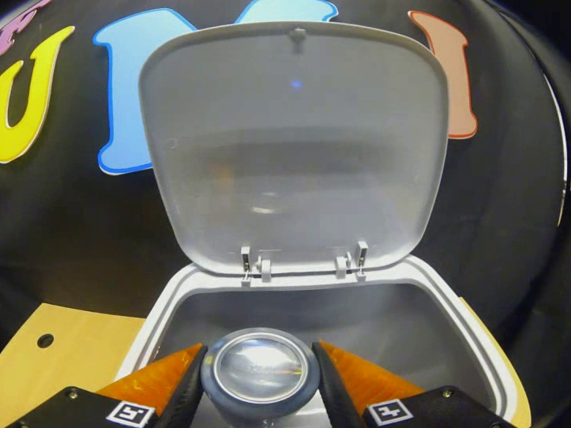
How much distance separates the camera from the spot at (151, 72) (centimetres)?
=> 11.3 centimetres.
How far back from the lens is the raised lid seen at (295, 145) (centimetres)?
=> 14.7 centimetres.
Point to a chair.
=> Not in the image.
